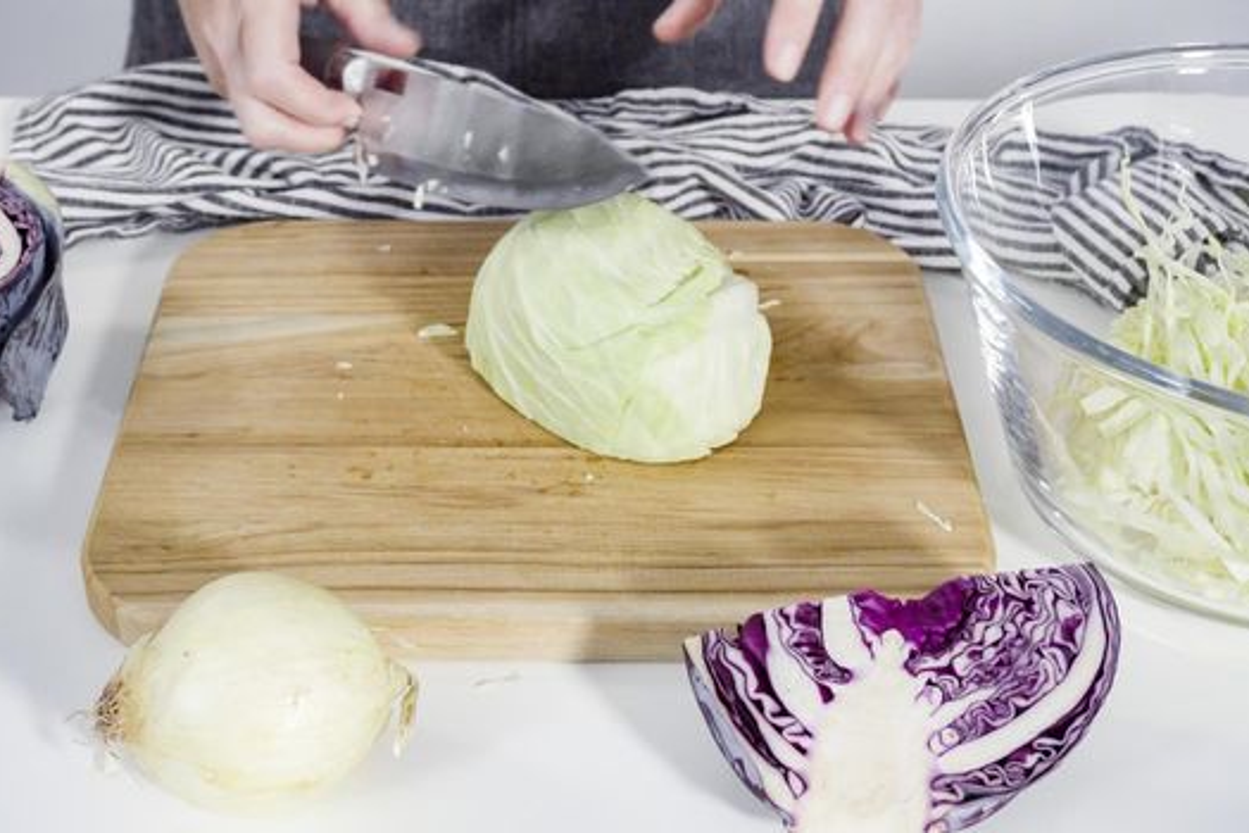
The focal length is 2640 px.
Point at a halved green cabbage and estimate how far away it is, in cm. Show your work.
Location: (619, 332)
Edges: (481, 272), (762, 393)
Apparent size = √((762 - 481)² + (393 - 272)²) = 306 px
True size ≈ 12.7 cm
Distance from the camera = focal length · true size / apparent size = 2640 · 12.7 / 306 = 109.6 cm
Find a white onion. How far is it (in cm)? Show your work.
Location: (253, 696)
Edges: (96, 724), (408, 672)
Apparent size = √((408 - 96)² + (724 - 672)²) = 316 px
True size ≈ 11.3 cm
Distance from the camera = focal length · true size / apparent size = 2640 · 11.3 / 316 = 94.4 cm
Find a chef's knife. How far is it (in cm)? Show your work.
Location: (472, 136)
Edges: (305, 60), (634, 186)
Apparent size = √((634 - 305)² + (186 - 60)²) = 352 px
True size ≈ 14.9 cm
Distance from the camera = focal length · true size / apparent size = 2640 · 14.9 / 352 = 111.8 cm
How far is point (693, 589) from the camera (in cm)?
103.0
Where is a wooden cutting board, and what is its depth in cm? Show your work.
Location: (498, 493)
Edges: (120, 443), (969, 465)
Apparent size = √((969 - 120)² + (465 - 443)²) = 849 px
True size ≈ 34.9 cm
Distance from the camera = focal length · true size / apparent size = 2640 · 34.9 / 849 = 108.5 cm
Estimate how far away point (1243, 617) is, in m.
1.036
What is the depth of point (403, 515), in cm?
106.5
